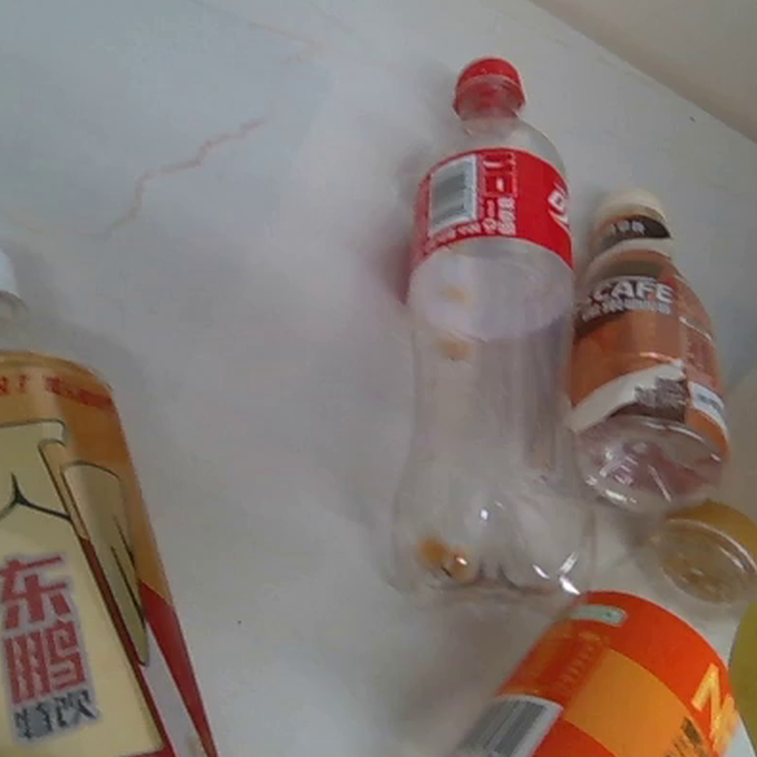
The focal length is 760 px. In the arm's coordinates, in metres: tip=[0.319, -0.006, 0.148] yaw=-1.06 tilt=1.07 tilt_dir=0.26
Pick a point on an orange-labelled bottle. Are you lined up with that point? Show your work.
Orange-labelled bottle: at (593, 706)
Where the gripper would land if it went straight down: (199, 717)
Error right in the picture: about 0.102 m
Error up in the picture: about 0.008 m
Picture right, in the arm's axes = (cos(yaw), sin(yaw)) = (cos(-1.06), sin(-1.06)) = (0.489, -0.872)
Picture up, in the arm's axes = (-sin(yaw), cos(yaw)) = (0.872, 0.489)
Move = error right * picture right + error up * picture up = 0.102 * (0.489, -0.872) + 0.008 * (0.872, 0.489) = (0.057, -0.085) m
Goal = tip + move = (0.319, -0.006) + (0.057, -0.085) = (0.376, -0.091) m
Distance to move = sqrt(0.057^2 + (-0.085)^2) = 0.102 m
Lined up (within 0.02 m)? 0.102 >= 0.02, so no
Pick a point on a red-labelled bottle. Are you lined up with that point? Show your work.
Red-labelled bottle: at (491, 282)
Where the gripper would land if it went straight down: (199, 717)
Error right in the picture: about 0.086 m
Error up in the picture: about 0.140 m
Picture right, in the arm's axes = (cos(yaw), sin(yaw)) = (cos(-1.06), sin(-1.06)) = (0.489, -0.872)
Picture up, in the arm's axes = (-sin(yaw), cos(yaw)) = (0.872, 0.489)
Move = error right * picture right + error up * picture up = 0.086 * (0.489, -0.872) + 0.140 * (0.872, 0.489) = (0.164, -0.007) m
Goal = tip + move = (0.319, -0.006) + (0.164, -0.007) = (0.483, -0.013) m
Distance to move = sqrt(0.164^2 + (-0.007)^2) = 0.164 m
Lined up (within 0.02 m)? 0.164 >= 0.02, so no
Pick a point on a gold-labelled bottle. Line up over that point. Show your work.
Gold-labelled bottle: at (16, 573)
Where the gripper would land if it went straight down: (199, 717)
Error right in the picture: about -0.041 m
Error up in the picture: about 0.023 m
Picture right, in the arm's axes = (cos(yaw), sin(yaw)) = (cos(-1.06), sin(-1.06)) = (0.489, -0.872)
Picture up, in the arm's axes = (-sin(yaw), cos(yaw)) = (0.872, 0.489)
Move = error right * picture right + error up * picture up = -0.041 * (0.489, -0.872) + 0.023 * (0.872, 0.489) = (0.000, 0.047) m
Goal = tip + move = (0.319, -0.006) + (0.000, 0.047) = (0.319, 0.041) m
Distance to move = sqrt(0.000^2 + 0.047^2) = 0.047 m
Lined up before moving (within 0.02 m)? 0.047 >= 0.02, so no
